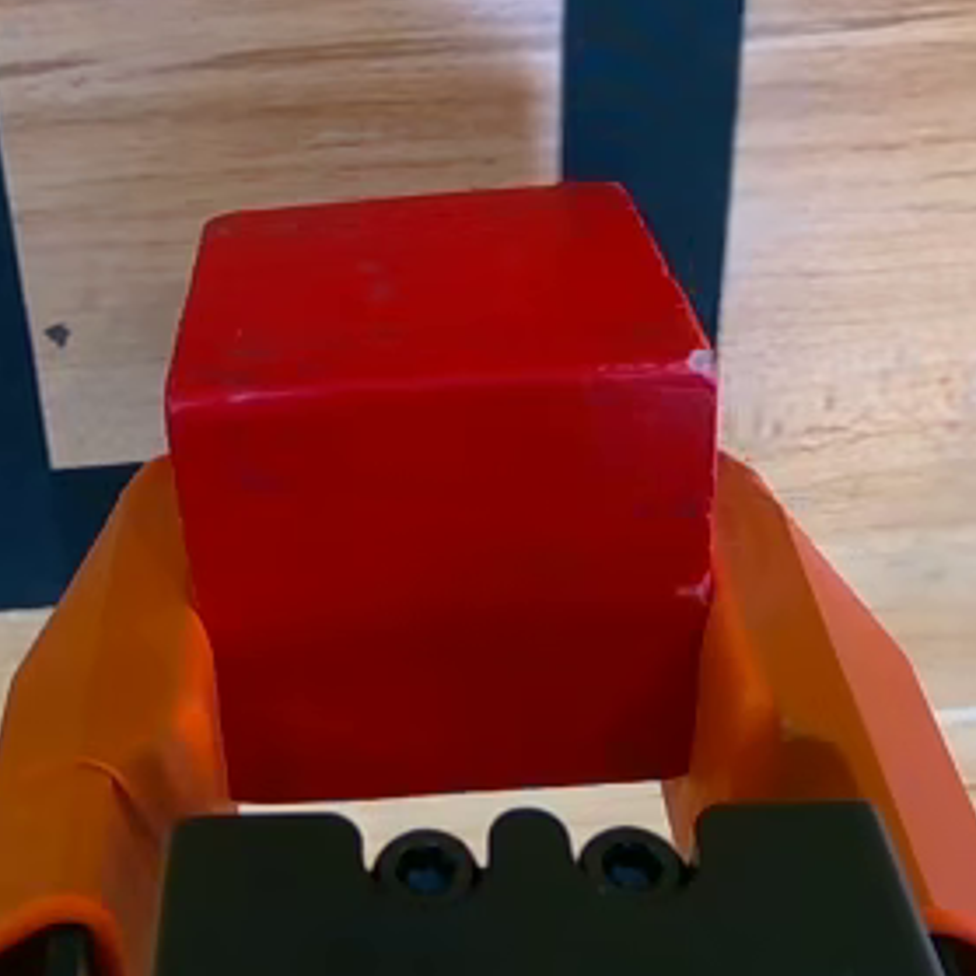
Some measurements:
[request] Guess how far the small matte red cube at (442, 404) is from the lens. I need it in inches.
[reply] Around 3.9 inches.
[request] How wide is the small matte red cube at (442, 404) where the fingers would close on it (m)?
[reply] Around 0.039 metres.
